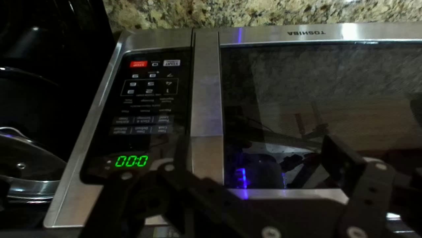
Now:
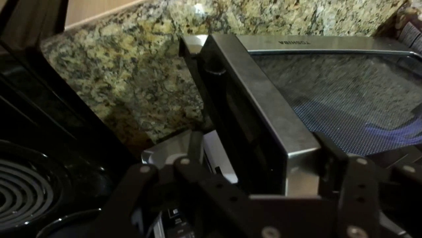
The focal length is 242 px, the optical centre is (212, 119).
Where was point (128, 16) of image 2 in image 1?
out of view
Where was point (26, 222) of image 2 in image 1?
out of view
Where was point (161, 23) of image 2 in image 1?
out of view
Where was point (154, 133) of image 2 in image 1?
[147, 20]
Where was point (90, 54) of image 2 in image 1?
out of view
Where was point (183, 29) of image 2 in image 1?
out of view
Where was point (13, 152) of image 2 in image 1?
out of view
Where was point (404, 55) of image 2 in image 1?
out of view
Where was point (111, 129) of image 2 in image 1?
out of view
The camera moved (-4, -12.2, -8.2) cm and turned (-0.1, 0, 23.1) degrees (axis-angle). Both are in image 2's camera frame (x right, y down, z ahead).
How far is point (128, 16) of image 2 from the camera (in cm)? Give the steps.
In image 1: out of view, so can't triangulate
Depth: about 29.1 cm
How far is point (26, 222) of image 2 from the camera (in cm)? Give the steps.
In image 1: out of view, so can't triangulate
Depth: about 38.9 cm
